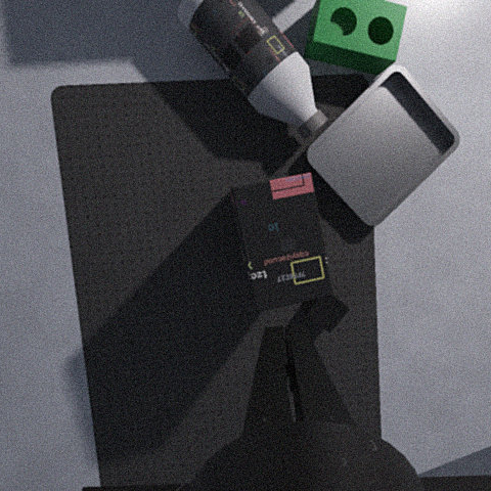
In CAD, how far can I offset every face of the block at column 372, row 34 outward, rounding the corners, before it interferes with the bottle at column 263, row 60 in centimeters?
1.5
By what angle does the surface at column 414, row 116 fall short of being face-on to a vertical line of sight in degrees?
0
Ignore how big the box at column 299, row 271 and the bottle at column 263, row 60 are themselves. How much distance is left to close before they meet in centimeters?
4.3
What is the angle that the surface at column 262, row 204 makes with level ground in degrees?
0
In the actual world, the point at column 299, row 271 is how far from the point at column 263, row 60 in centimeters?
19.6
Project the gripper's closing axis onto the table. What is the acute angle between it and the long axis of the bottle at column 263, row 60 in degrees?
49
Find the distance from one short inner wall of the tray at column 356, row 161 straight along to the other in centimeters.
12.7
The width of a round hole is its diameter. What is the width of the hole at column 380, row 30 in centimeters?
2.6
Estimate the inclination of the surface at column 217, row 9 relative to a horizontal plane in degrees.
15
